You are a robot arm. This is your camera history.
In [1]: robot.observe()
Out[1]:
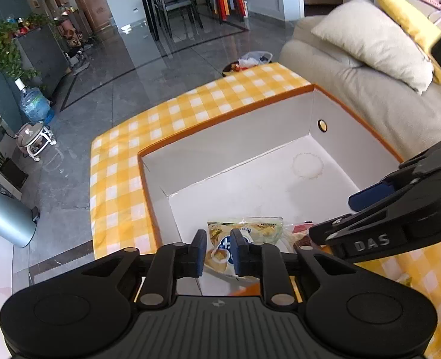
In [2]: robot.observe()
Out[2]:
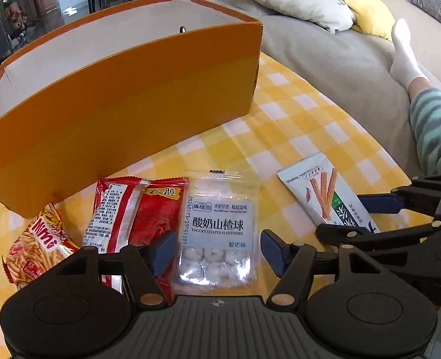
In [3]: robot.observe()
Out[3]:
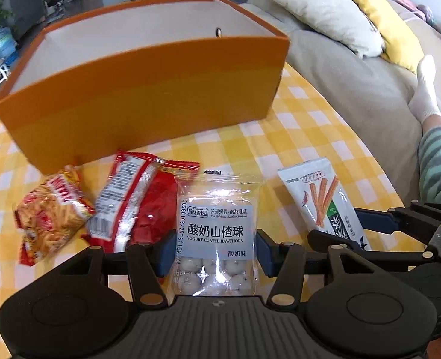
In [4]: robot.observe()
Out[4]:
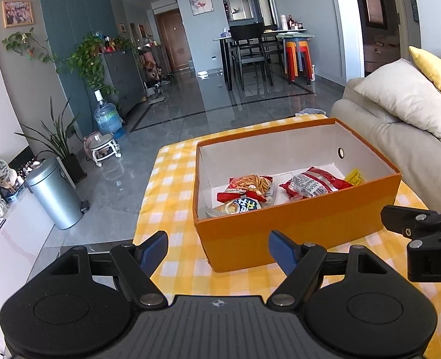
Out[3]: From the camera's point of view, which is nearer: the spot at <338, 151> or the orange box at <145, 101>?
The orange box at <145, 101>
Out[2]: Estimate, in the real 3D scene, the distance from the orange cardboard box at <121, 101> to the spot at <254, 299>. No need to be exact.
159 mm
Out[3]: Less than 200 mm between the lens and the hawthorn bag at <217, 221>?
Yep
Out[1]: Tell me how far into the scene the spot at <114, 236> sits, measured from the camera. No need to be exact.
344 mm
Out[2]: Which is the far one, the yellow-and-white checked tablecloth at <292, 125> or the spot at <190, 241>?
The yellow-and-white checked tablecloth at <292, 125>
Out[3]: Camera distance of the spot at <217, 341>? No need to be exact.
44 mm
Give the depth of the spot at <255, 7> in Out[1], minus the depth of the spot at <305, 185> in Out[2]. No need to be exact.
1832 mm
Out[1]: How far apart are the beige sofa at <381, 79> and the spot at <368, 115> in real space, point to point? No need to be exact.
132 mm
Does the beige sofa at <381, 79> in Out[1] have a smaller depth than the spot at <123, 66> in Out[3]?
Nope
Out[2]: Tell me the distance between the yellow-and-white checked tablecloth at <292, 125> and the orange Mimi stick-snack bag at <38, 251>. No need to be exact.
283 mm
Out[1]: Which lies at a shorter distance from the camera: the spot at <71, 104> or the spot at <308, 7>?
The spot at <71, 104>
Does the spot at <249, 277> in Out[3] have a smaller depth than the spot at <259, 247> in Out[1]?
Nope
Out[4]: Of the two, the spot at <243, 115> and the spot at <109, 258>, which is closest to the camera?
The spot at <109, 258>
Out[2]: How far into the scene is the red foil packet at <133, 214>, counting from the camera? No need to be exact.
159 mm
